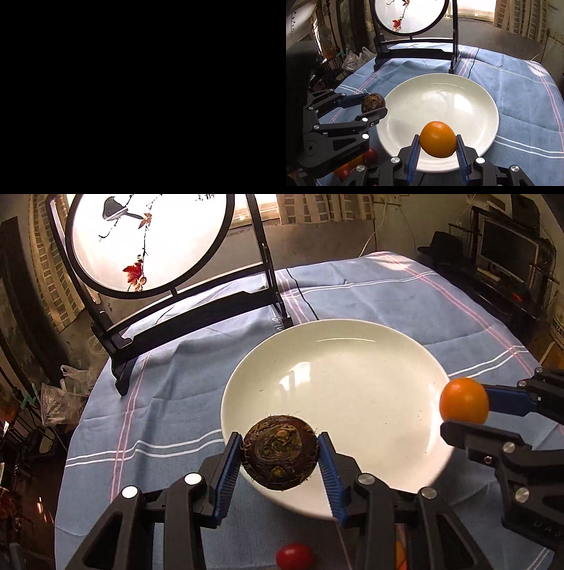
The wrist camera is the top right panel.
Tell me how wide the orange at (438, 140) is.
(A) 76 mm
(B) 19 mm
(C) 10 mm
(D) 38 mm
=> D
I'm wondering how far the brown fruit at (372, 102) is from the orange at (438, 140).
(A) 116 mm
(B) 73 mm
=> A
